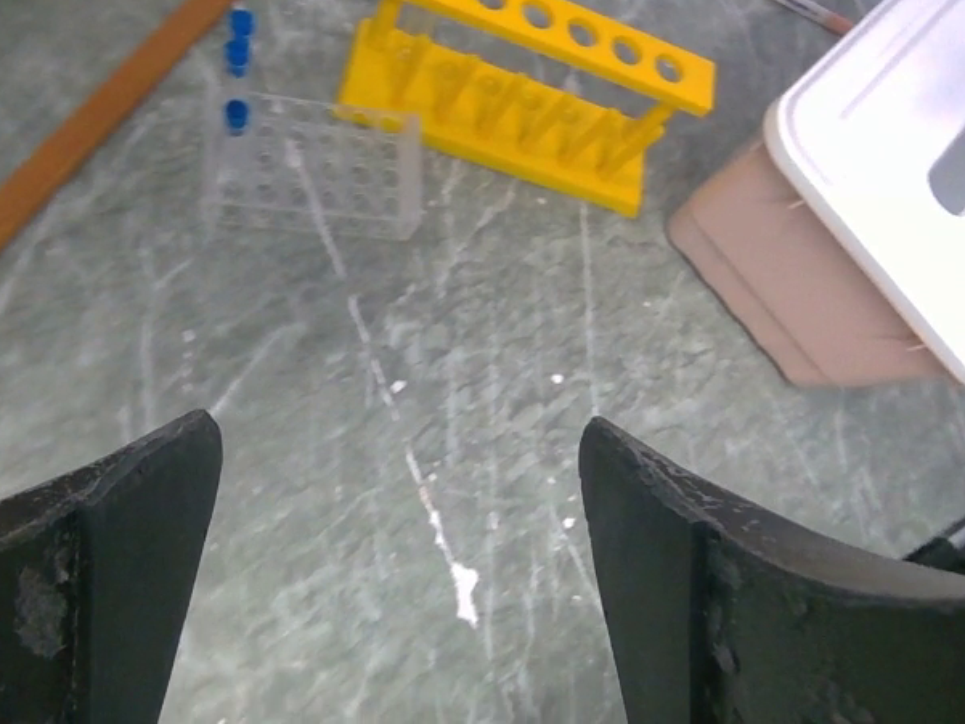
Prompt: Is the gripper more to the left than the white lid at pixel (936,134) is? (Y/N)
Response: Y.

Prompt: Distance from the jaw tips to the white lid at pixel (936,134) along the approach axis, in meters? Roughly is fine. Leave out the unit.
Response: 0.28

